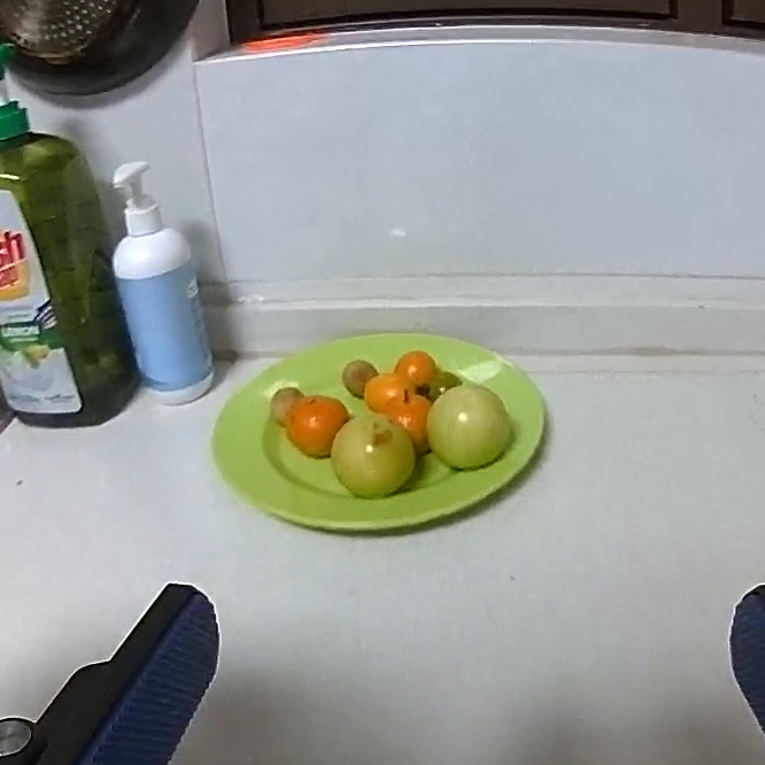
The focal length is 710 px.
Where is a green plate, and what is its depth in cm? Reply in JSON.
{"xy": [294, 487], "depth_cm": 42.0}
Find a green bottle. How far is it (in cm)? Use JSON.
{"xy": [33, 238], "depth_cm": 41.3}
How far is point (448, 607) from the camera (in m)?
0.35
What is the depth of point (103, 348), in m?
0.49
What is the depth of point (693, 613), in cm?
34.3
